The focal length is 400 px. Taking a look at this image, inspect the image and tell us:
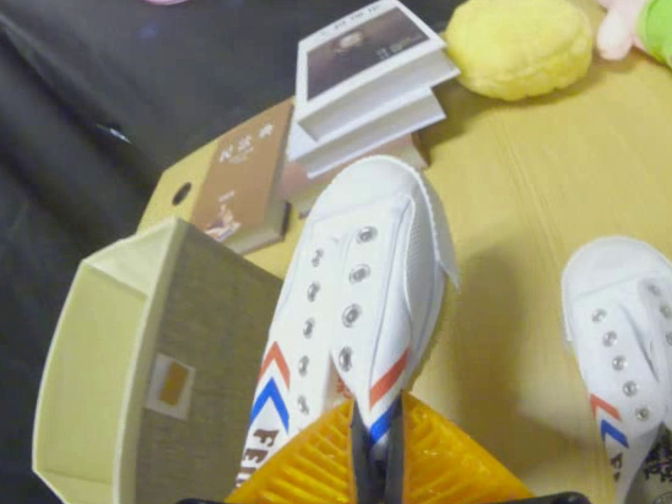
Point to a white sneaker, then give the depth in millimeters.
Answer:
(358,276), 154 millimeters

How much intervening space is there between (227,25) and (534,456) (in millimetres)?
901

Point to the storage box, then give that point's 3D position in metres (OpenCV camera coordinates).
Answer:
[108,381], at (-0.249, 0.158, 0.363)

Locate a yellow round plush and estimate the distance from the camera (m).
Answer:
(520, 42), 0.311 m

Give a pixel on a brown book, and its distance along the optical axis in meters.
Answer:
[243, 184], 0.517 meters

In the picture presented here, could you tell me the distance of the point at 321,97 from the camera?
0.380 m

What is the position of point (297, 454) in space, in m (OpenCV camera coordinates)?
(-0.013, 0.068, 0.104)

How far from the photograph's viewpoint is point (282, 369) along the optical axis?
0.530ft

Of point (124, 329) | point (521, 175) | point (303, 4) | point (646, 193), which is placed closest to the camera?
point (646, 193)

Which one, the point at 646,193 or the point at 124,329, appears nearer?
the point at 646,193

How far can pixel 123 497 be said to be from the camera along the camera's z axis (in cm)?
16.7

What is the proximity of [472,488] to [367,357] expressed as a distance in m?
0.063

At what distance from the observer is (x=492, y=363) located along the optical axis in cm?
27.2

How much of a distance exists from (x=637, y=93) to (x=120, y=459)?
55.2 centimetres

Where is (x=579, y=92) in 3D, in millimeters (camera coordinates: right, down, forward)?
(255, -198, 341)

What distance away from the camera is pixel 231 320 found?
0.295m

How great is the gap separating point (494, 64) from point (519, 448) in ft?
1.273

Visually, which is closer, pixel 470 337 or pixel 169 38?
pixel 470 337

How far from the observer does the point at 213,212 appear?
52.1 centimetres

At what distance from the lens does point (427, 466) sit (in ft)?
0.313

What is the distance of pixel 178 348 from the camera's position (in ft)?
0.803
